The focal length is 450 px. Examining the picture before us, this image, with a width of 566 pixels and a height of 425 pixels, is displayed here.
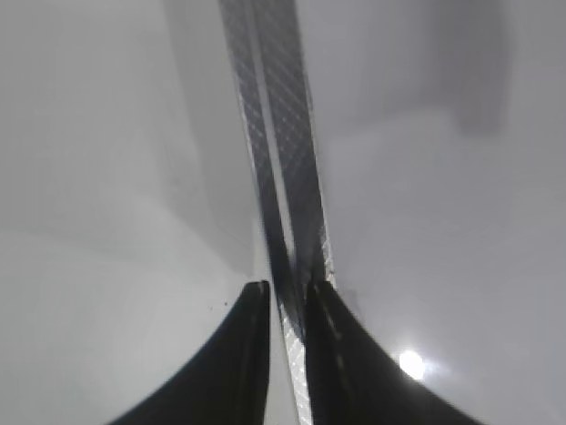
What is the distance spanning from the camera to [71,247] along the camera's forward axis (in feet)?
0.454

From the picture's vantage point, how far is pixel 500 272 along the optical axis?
0.125 m

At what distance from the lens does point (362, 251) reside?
12.7 cm

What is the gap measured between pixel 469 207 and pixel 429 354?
4.6 cm

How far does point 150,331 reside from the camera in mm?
144

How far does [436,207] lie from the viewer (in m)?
0.121

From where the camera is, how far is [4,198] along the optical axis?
135 millimetres

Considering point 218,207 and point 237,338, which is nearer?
point 237,338

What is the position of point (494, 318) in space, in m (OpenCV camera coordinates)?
(0.060, 0.030, 0.129)

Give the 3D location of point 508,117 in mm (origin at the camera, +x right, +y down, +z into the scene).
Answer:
(57, -24, 112)

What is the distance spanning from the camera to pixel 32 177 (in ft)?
0.435

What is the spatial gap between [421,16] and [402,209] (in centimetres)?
4.9

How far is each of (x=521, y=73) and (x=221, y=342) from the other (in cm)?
9.4

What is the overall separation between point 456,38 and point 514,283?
0.222ft

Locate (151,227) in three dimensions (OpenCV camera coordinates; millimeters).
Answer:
(-39, 4, 133)

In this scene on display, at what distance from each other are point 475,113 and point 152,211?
9.2 centimetres

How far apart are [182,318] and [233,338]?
0.058m

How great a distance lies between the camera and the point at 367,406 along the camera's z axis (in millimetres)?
67

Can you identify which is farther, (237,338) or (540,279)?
(540,279)

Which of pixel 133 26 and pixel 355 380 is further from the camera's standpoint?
pixel 133 26

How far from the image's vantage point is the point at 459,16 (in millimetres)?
107
